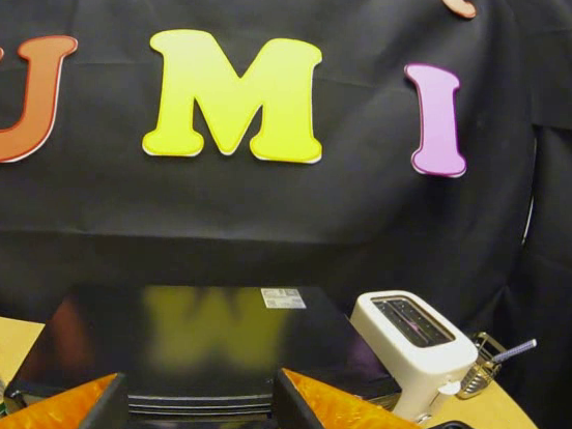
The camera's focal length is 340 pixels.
Q: Which has more distance from the camera: the point at (40, 172) or the point at (441, 222)?
A: The point at (441, 222) is the farther one.
Q: Is the point at (39, 241) more distant from the camera than 10 inches? Yes or no?
A: yes
Q: How far is it from the point at (39, 241) over to the point at (236, 417) in inches?
A: It comes to 20.7 inches.
Q: Who is nearer to the camera, the point at (397, 225) or the point at (229, 46)?
A: The point at (229, 46) is in front.
Q: What depth would a depth sensor at the camera report for the point at (478, 253) in inches?
A: Around 30.0 inches.
